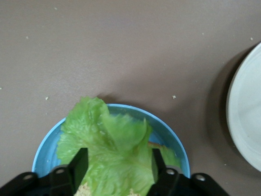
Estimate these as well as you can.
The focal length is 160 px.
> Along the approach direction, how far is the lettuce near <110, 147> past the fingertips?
About 10 millimeters.
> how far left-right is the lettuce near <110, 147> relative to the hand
12 millimeters left.
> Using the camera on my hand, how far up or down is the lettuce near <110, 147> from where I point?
6 millimeters up.
